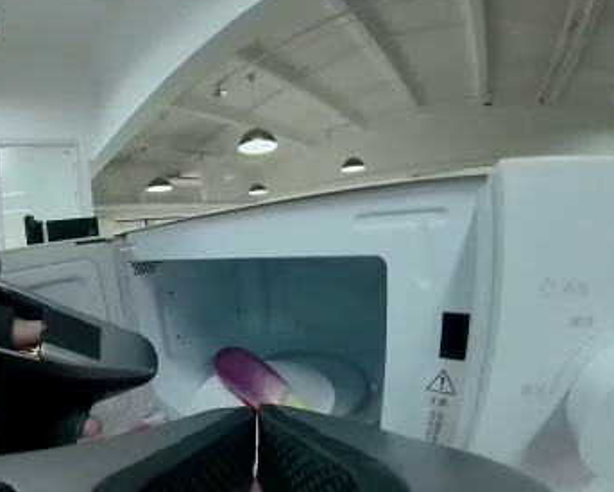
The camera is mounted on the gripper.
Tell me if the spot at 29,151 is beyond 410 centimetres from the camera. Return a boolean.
false

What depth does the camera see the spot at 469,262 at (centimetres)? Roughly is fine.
The camera is 10 centimetres from the spot at 469,262.

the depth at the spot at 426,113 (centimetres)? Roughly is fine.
463 centimetres.

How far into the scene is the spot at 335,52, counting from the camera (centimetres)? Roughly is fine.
320 centimetres.

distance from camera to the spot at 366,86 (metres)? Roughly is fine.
I'd estimate 4.06 metres.

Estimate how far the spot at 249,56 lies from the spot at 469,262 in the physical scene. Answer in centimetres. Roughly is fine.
The distance is about 362 centimetres.

